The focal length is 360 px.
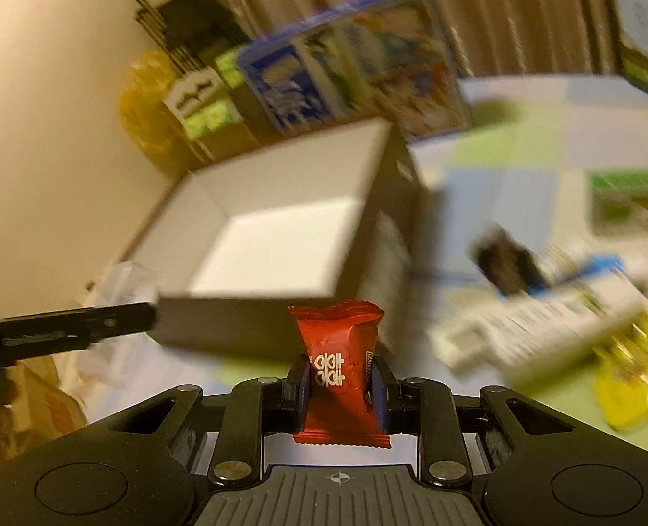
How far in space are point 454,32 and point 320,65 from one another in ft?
3.835

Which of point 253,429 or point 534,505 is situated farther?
point 253,429

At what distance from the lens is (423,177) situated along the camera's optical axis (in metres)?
0.450

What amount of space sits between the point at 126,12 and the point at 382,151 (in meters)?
1.892

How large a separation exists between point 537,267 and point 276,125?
0.408m

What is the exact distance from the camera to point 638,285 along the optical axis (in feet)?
0.700

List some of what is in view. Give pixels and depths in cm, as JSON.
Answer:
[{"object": "red snack packet", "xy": [337, 369], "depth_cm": 12.9}, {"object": "green carton", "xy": [643, 202], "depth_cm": 22.1}, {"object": "yellow pack", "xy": [643, 378], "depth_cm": 17.2}]

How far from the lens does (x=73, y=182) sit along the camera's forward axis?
1.352m

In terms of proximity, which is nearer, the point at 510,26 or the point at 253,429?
the point at 253,429

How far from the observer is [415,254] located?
0.373 metres

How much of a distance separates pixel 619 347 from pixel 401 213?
0.230m

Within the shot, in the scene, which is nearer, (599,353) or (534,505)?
(534,505)

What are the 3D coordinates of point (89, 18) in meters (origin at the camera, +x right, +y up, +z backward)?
(-1.150, 1.195, -1.206)

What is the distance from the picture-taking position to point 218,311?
27.3 cm

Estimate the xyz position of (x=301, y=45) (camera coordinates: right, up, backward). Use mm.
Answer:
(-31, 279, -410)

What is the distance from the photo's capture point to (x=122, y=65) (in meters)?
1.400

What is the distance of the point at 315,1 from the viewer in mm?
1408

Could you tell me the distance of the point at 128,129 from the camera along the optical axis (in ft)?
4.706
